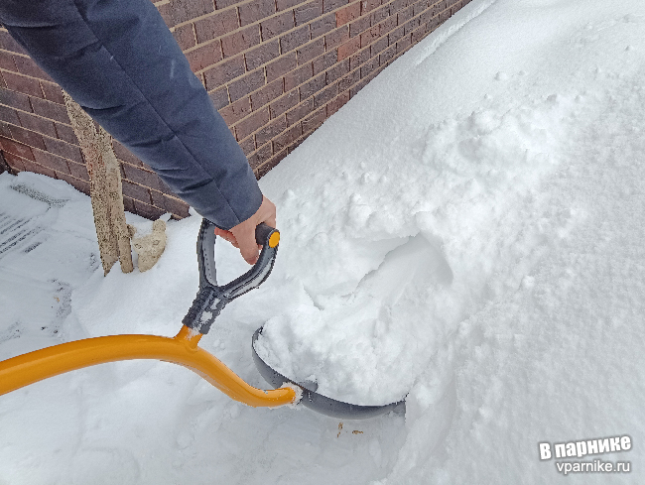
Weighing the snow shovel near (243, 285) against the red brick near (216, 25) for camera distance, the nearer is the snow shovel.
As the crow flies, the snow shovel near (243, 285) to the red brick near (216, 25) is 1.063 meters.
